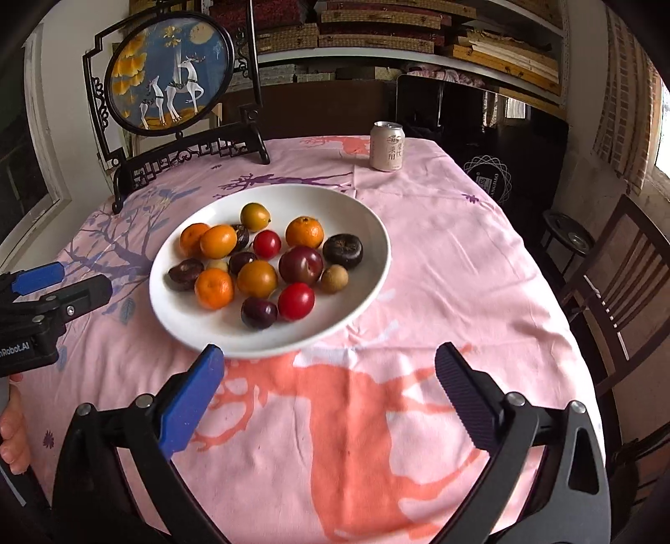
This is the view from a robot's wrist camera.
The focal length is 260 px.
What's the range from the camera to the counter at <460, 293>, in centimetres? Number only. 23.4
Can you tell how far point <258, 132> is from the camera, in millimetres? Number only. 495
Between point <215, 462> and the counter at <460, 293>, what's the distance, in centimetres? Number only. 26.2
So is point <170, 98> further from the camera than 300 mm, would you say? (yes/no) Yes
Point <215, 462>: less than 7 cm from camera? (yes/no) No
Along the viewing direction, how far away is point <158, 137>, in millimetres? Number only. 1048
